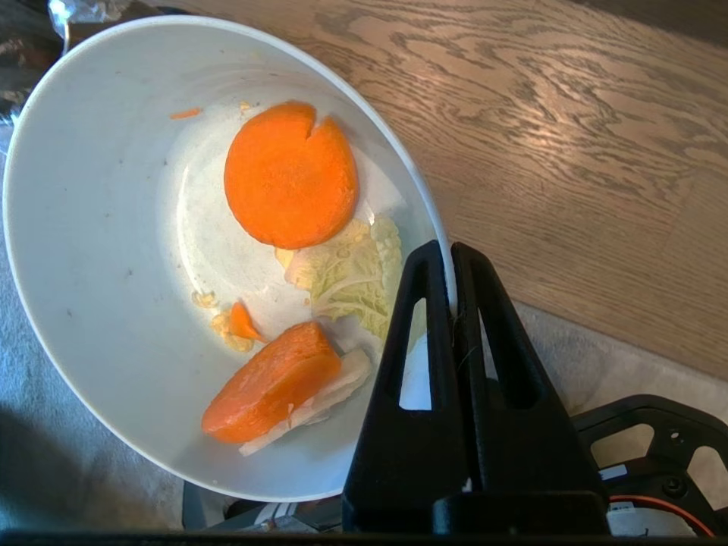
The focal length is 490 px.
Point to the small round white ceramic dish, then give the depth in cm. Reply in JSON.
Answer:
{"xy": [118, 250], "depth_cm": 15.8}

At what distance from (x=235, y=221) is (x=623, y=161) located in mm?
671

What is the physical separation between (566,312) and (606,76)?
347mm

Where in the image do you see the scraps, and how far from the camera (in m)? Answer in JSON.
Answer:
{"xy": [291, 177], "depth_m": 0.144}

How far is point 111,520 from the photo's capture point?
3.403ft

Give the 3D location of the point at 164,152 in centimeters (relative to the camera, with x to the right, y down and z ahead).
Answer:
(-6.1, -3.7, 15.6)

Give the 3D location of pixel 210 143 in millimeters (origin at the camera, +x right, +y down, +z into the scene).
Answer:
(-47, -40, 157)

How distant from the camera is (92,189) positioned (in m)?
0.148

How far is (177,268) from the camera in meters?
0.170

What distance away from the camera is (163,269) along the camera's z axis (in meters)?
0.168

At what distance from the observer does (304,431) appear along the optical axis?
15.1 centimetres

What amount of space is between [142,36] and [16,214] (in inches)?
2.29

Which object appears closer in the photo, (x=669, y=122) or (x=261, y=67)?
(x=261, y=67)

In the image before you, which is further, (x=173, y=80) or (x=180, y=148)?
(x=180, y=148)

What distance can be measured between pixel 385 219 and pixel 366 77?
659 mm

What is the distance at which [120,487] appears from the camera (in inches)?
40.04

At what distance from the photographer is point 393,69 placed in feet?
2.402

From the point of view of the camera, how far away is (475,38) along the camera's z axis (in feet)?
2.273

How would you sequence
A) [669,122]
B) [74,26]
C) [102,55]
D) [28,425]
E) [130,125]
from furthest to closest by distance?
1. [28,425]
2. [669,122]
3. [74,26]
4. [130,125]
5. [102,55]
